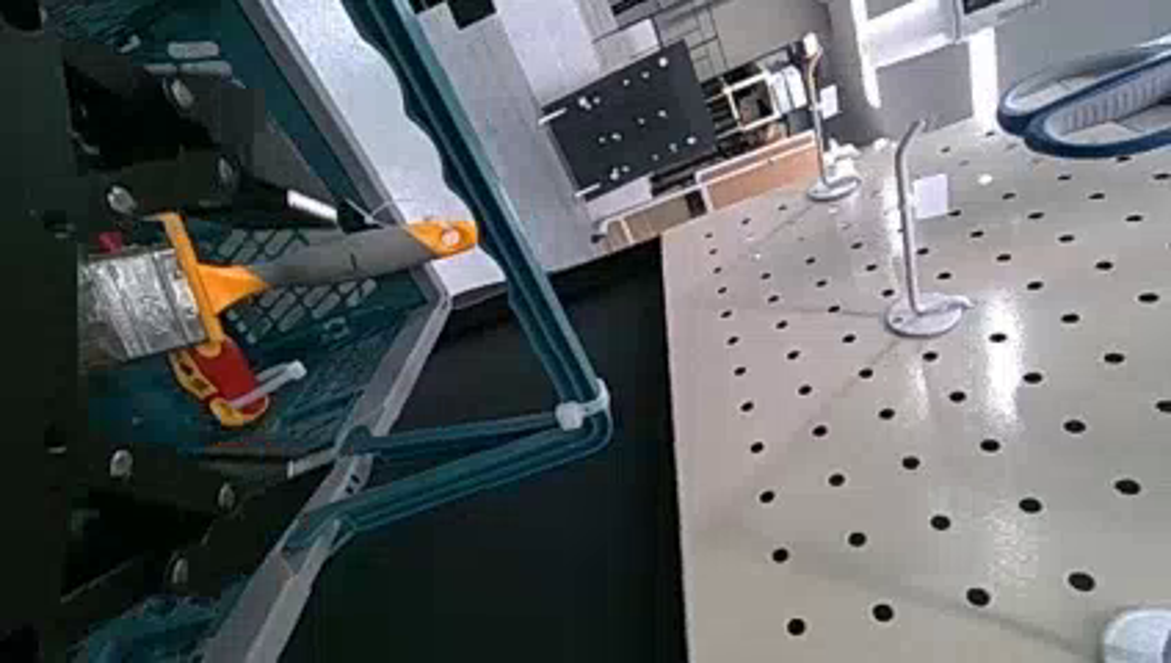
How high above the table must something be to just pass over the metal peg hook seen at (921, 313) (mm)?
It reaches 89 mm.
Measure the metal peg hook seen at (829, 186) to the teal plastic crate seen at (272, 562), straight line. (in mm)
The distance is about 419 mm.
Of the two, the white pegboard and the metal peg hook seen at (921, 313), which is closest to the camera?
The white pegboard is the nearer one.
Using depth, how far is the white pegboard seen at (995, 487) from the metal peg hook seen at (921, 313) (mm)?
It comes to 106 mm.
